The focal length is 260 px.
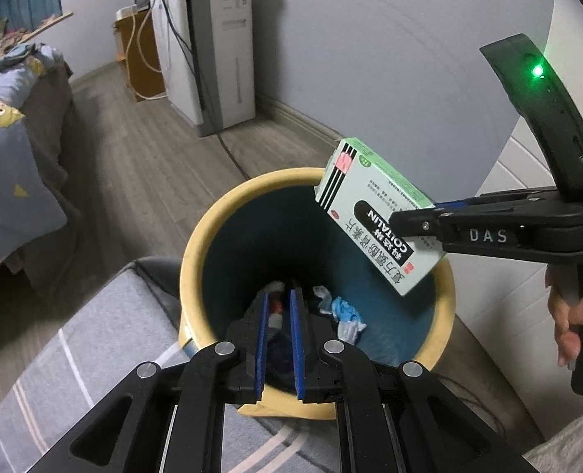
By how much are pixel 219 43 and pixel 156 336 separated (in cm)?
77.5

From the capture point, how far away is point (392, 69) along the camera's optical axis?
0.442m

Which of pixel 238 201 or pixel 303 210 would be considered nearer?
pixel 238 201

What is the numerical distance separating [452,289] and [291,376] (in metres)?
0.254

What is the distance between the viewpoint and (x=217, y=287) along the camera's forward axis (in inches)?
9.75

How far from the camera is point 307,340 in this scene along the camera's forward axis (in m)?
0.084

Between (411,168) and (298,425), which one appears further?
(411,168)

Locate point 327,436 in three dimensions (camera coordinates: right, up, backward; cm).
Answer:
(3.2, -16.5, -16.2)

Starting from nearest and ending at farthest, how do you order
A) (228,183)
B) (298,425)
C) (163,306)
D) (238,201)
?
(298,425), (163,306), (238,201), (228,183)

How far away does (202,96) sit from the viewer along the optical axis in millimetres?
682

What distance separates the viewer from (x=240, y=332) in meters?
0.089

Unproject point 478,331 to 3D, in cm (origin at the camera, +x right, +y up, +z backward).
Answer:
(40.1, -20.2, -40.8)

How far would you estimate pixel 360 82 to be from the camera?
0.530 metres

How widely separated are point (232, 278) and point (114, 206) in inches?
21.40

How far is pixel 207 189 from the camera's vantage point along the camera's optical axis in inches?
25.21

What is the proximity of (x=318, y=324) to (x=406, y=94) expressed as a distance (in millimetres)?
558

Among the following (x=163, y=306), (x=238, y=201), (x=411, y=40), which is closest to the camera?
(x=163, y=306)

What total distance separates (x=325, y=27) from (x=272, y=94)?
1.193ft

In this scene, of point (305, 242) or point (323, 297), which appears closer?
point (305, 242)

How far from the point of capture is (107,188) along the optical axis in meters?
0.634

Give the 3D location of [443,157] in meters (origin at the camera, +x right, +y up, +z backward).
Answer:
(0.337, 0.173, -0.472)

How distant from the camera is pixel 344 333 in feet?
1.211

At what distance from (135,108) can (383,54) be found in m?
1.157
